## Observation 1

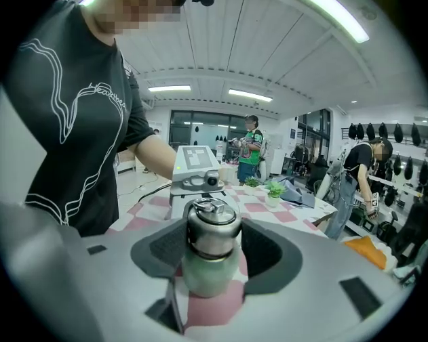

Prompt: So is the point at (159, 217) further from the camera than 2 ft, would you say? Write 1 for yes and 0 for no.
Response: 0

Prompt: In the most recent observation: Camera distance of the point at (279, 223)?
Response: 0.9 ft.

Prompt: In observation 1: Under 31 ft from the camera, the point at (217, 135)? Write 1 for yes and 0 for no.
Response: 1

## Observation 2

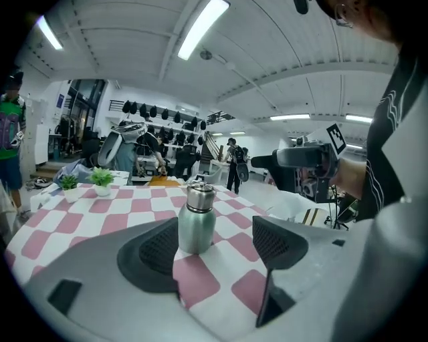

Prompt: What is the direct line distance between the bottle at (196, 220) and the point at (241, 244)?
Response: 0.5 ft.

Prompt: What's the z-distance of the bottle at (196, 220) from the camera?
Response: 0.5 ft.

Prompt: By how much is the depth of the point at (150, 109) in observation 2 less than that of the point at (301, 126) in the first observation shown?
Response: 7.1 ft.

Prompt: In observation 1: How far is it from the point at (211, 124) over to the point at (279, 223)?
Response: 14.6 ft.

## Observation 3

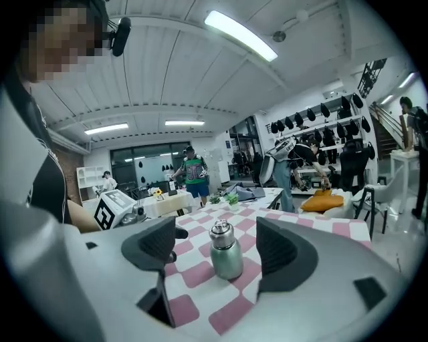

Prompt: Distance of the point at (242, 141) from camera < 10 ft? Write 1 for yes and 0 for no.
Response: 0

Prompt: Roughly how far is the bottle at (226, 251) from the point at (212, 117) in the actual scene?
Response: 12.4 ft.

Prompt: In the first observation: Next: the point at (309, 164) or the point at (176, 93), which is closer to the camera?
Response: The point at (176, 93).

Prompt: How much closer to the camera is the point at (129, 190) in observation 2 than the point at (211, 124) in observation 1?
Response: 12.5 ft.

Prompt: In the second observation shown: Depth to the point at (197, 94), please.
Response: 9.1 ft.

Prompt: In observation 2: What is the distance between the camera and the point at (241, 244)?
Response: 0.7 ft.

